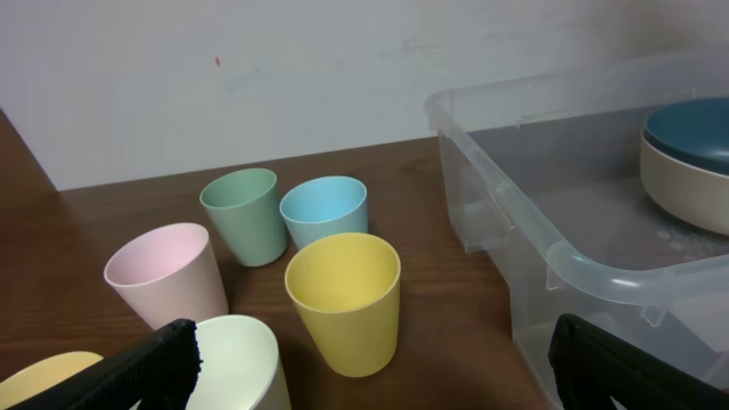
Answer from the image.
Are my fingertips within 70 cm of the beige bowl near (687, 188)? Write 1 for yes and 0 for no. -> 1
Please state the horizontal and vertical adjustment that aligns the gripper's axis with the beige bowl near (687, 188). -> Right by 27.1 cm, down by 5.1 cm
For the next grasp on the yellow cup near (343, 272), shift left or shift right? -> Left
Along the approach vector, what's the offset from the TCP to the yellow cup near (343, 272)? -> ~16.2 cm
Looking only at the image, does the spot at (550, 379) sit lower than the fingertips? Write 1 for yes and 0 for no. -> 1
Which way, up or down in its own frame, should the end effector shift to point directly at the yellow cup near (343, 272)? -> Down
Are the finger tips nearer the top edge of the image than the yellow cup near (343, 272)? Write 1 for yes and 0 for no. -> 0
